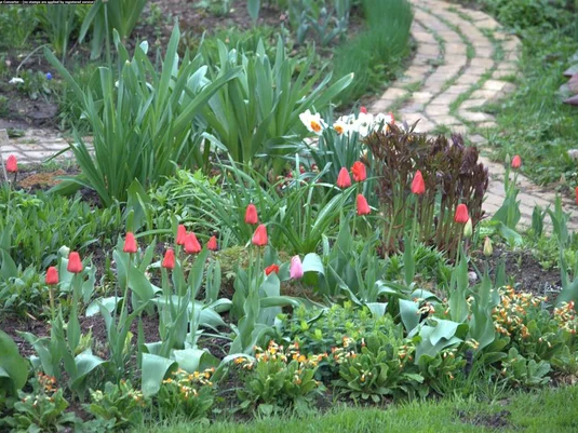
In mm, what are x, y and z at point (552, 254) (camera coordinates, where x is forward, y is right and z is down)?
(9017, 1321, 189)

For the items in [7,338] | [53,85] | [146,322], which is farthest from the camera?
[53,85]

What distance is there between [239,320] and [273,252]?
887 mm

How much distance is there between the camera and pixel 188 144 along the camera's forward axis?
10540 millimetres

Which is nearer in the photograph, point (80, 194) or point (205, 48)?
point (80, 194)

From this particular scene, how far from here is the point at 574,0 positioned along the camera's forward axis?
59.8 feet

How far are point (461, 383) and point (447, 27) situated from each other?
470 inches

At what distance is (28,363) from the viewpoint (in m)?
6.32

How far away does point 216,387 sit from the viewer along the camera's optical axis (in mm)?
6491

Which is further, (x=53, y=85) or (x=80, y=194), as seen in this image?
(x=53, y=85)

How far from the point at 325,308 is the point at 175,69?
12.6ft

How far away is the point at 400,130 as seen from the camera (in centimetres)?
879

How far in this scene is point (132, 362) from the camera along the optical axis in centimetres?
677

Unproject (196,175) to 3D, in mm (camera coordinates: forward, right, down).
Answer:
(9457, -488, -216)

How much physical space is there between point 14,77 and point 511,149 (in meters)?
4.28

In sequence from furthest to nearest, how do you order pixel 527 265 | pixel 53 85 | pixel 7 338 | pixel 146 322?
pixel 53 85 > pixel 527 265 > pixel 146 322 > pixel 7 338

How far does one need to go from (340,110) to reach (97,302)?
8296mm

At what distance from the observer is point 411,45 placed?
1720 centimetres

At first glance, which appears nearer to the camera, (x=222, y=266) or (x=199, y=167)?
(x=222, y=266)

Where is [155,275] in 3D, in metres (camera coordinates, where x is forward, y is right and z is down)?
(8.21, -0.61, 0.27)

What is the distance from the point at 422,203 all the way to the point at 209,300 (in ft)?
5.63

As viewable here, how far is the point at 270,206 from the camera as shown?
8.54 meters

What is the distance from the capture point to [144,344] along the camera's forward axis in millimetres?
6509
